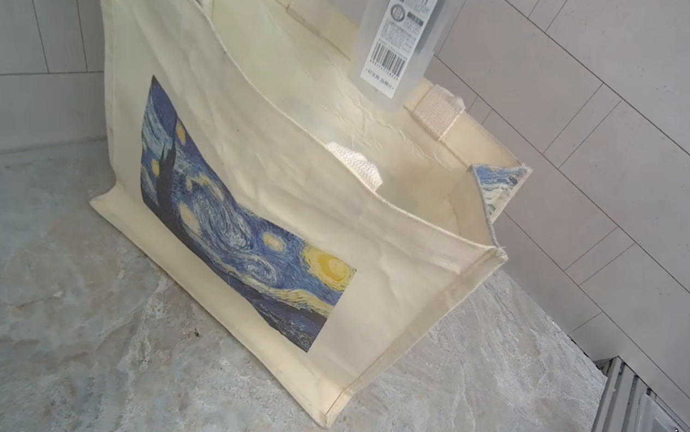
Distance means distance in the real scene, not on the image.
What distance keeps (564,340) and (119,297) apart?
0.655m

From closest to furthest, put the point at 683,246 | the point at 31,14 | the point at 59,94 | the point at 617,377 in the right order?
the point at 31,14, the point at 59,94, the point at 683,246, the point at 617,377

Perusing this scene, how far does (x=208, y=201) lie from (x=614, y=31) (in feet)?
1.944

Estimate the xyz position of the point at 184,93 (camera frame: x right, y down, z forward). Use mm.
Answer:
(-107, -76, 275)

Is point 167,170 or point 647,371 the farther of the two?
point 647,371

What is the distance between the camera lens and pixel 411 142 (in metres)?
0.320

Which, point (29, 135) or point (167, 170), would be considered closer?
point (167, 170)

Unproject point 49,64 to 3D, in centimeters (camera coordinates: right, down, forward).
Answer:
(-31.6, -14.9, 45.5)

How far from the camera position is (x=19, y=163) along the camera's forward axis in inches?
17.83

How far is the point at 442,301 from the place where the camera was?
0.232 m

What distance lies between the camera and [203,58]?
24.4 cm

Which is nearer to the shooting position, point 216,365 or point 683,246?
point 216,365

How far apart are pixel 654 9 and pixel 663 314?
1.414 ft

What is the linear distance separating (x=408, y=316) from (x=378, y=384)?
7.82 inches

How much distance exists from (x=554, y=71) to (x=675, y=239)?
0.310 metres

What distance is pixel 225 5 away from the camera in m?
0.367

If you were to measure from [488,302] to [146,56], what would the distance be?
0.531 m

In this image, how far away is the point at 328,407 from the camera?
371 millimetres

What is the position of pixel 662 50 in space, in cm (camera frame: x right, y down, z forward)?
(43.7, -21.1, 49.0)

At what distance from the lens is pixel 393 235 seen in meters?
0.216

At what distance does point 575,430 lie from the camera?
46.9cm

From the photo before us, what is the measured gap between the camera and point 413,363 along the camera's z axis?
452 millimetres

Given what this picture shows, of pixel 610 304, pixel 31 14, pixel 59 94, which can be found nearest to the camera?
pixel 31 14
